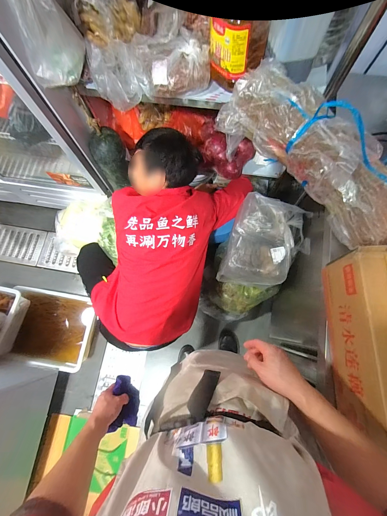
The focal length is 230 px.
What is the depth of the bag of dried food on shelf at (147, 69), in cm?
75.4
